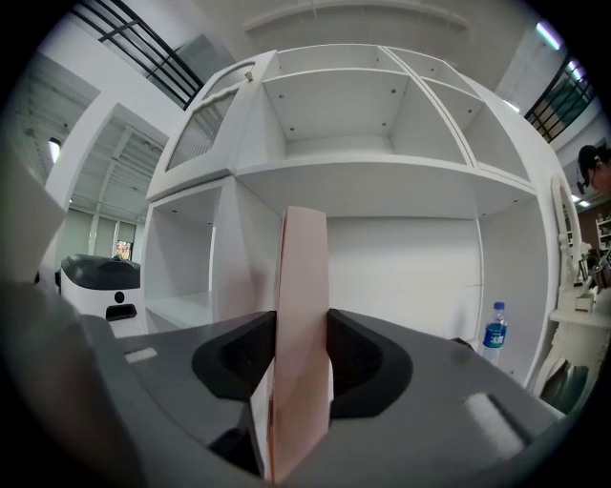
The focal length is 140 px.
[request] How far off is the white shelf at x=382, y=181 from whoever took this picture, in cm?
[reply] Looks like 21.4 cm.
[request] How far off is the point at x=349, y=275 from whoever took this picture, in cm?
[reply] Looks like 41.0 cm.
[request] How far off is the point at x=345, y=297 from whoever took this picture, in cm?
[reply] Looks like 40.3 cm.
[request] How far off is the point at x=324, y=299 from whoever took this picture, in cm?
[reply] Looks like 10.2 cm.
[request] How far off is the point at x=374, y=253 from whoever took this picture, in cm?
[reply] Looks like 40.3 cm.
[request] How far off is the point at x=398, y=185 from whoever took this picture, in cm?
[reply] Looks like 21.9 cm.
